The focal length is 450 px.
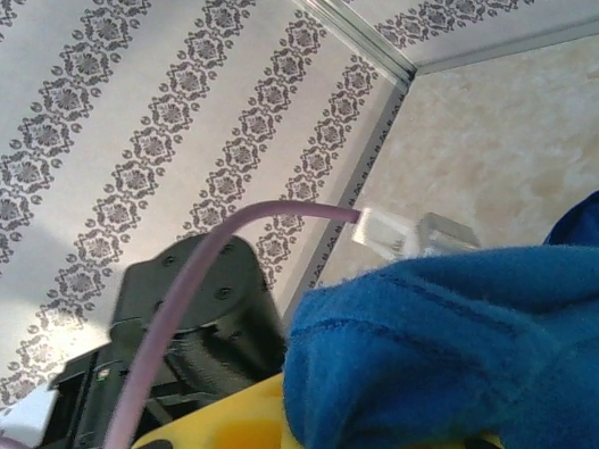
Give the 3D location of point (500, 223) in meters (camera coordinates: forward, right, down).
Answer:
(0.515, 0.235, -0.001)

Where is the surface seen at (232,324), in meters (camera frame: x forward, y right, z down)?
(0.184, -0.027, 0.041)

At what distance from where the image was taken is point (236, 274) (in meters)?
0.196

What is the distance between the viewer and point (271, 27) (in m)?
0.763

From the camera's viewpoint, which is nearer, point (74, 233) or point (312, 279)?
point (74, 233)

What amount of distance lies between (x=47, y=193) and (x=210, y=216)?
246 mm

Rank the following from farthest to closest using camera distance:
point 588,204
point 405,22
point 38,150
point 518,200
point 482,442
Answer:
point 405,22
point 38,150
point 518,200
point 588,204
point 482,442

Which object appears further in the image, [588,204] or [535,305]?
[588,204]

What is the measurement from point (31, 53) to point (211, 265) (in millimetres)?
592

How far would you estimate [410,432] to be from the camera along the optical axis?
0.204ft

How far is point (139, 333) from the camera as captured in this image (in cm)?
19.1

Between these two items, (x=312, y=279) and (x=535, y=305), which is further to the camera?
(x=312, y=279)

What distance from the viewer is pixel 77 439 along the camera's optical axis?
231mm

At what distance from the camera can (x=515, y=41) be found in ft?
2.118

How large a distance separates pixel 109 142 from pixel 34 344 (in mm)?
325

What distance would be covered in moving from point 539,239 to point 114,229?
59.2 centimetres

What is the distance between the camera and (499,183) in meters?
0.543

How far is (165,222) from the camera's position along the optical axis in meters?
0.735

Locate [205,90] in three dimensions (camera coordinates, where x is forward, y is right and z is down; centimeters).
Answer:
(73.2, -15.4, -21.9)

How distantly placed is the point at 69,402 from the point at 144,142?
20.30 inches

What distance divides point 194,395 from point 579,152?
462 millimetres

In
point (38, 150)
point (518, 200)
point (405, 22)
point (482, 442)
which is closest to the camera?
point (482, 442)

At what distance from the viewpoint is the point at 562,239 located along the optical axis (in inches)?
17.15
